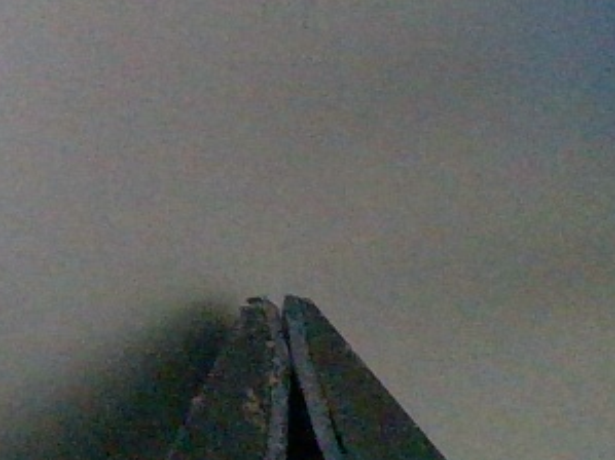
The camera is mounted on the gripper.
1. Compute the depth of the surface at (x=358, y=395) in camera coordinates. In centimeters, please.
I'd estimate 8.3 cm.
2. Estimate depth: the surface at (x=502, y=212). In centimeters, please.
About 14.4 cm from the camera.
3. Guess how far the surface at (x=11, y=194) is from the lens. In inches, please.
Somewhere near 3.4 in.
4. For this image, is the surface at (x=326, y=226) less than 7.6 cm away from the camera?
Nope
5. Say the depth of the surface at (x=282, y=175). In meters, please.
0.110 m or so.
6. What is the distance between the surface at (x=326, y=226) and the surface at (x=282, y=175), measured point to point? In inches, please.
About 0.4 in, straight-line.
